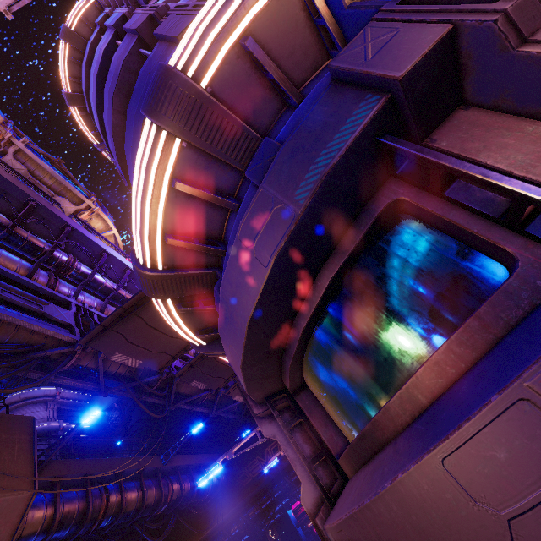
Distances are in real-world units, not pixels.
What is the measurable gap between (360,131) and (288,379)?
3064mm

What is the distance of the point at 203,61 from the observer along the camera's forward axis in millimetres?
2744

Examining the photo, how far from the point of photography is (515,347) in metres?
1.51

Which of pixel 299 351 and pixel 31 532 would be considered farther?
pixel 31 532

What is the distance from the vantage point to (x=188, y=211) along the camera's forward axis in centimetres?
346

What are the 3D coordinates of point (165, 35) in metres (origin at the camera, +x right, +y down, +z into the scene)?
(-1.99, -4.46, 5.12)

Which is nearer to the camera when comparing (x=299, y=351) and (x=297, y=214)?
(x=297, y=214)

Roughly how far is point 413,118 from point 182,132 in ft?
7.28

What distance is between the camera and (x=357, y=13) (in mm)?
2584

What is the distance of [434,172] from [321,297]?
1.43 metres

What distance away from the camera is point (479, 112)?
2.11m

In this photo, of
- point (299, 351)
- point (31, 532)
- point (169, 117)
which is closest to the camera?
point (169, 117)

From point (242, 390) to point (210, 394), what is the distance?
640 inches

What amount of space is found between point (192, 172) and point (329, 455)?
4.07 metres

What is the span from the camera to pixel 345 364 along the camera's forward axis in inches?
111

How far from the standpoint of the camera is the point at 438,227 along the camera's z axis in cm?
226

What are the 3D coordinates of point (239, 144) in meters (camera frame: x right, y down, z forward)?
(-0.36, -1.46, 3.12)

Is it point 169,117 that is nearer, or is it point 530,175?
point 530,175

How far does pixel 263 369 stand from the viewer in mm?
3572

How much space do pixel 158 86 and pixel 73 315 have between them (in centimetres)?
1120

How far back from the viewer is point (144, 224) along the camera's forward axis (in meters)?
3.48

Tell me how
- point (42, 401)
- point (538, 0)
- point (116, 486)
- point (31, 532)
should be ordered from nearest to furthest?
point (538, 0) → point (31, 532) → point (116, 486) → point (42, 401)

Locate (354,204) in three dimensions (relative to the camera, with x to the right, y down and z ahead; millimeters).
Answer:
(758, -590, 2438)
